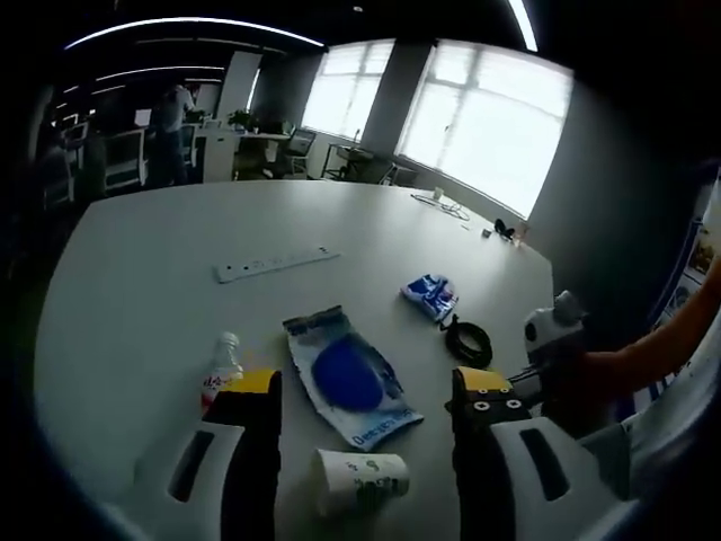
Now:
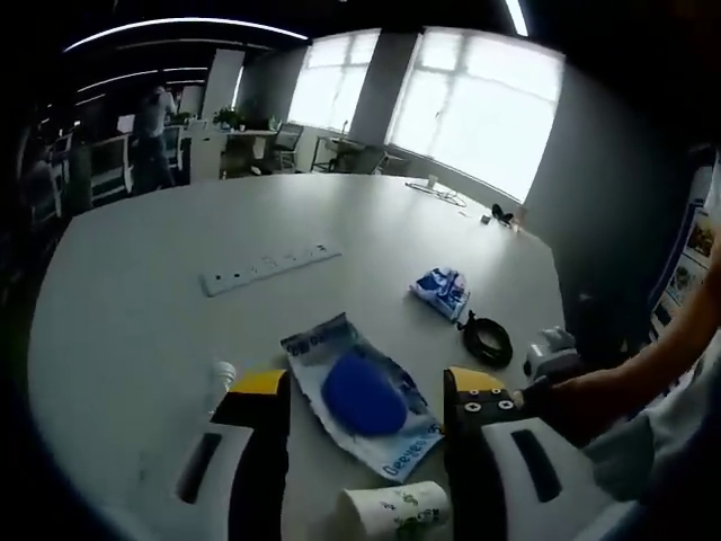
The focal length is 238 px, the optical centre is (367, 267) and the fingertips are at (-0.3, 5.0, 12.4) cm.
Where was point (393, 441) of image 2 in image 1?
[367, 417]
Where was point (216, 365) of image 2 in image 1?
[222, 335]
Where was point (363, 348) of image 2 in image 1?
[353, 337]
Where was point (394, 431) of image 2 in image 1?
[370, 409]
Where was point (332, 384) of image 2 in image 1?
[322, 364]
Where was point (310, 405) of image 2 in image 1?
[299, 375]
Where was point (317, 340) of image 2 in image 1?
[314, 325]
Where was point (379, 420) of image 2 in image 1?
[357, 398]
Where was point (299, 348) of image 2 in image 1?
[297, 330]
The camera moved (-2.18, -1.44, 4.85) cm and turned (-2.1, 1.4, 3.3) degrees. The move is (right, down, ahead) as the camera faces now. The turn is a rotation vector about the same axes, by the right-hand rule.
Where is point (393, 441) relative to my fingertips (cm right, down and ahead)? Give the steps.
Same point in image 1: (367, 417)
Lens distortion: too large to triangulate
Depth by eye ≈ 20.5 cm
Right of the camera ≈ 2.8 cm
Down from the camera ≈ 18.7 cm
Offset = (right, down, depth) − fingertips = (2.8, 18.7, 20.5) − (-0.3, 5.0, 12.4) = (3.1, 13.7, 8.1) cm
Between the fingers? no
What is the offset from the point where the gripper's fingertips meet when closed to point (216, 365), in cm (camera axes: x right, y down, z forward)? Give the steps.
Same point in image 1: (222, 335)
Lens distortion: too large to triangulate
Depth by eye ≈ 19.0 cm
Right of the camera ≈ -15.3 cm
Down from the camera ≈ 9.9 cm
Offset = (right, down, depth) − fingertips = (-15.3, 9.9, 19.0) − (-0.3, 5.0, 12.4) = (-15.0, 4.9, 6.6) cm
Between the fingers? no
